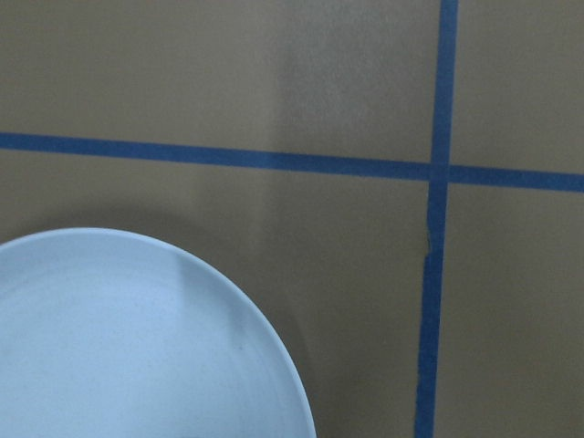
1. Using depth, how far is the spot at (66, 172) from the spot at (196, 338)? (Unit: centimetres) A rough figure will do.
roughly 12 centimetres
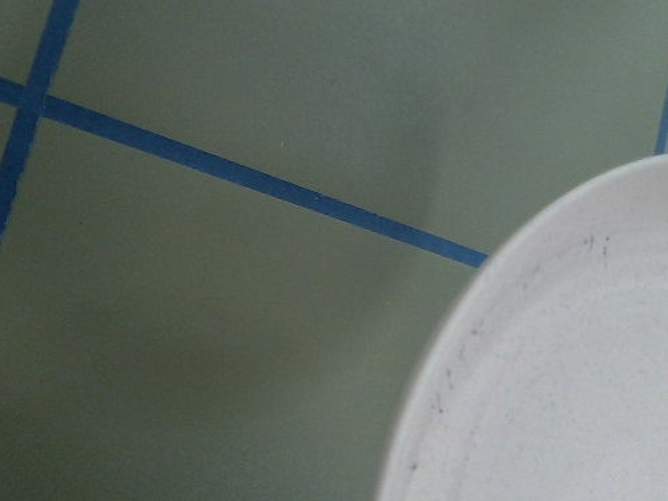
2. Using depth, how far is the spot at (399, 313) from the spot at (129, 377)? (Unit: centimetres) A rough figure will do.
roughly 15 centimetres
